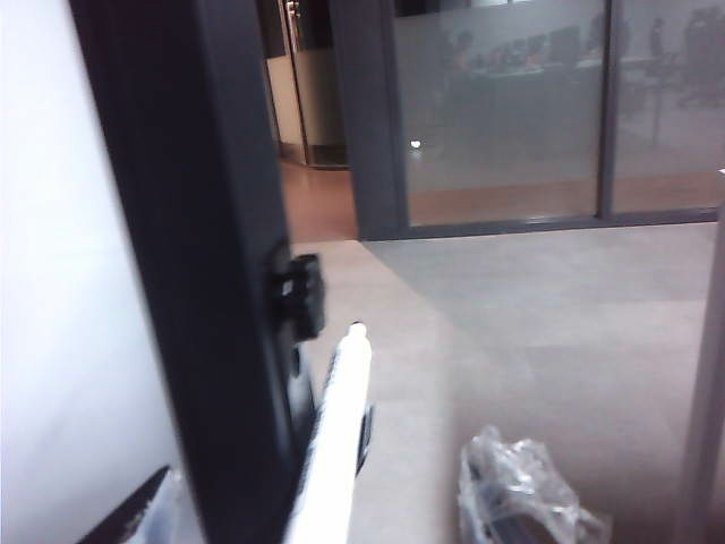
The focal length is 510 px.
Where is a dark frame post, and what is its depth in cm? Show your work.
Location: (210, 285)
Edge pixels: (141, 280), (289, 243)
Size in pixels = √((289 − 141)² + (280 − 243)²) = 153 px
Actual size ≈ 3.7 cm
Depth = focal length × actual size ÷ size in pixels = 510 × 3.7 ÷ 153 = 12.3 cm
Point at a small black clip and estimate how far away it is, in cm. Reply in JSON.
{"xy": [296, 294], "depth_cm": 13.1}
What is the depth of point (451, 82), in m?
2.70
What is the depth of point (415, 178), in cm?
290.6
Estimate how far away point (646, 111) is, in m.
2.66
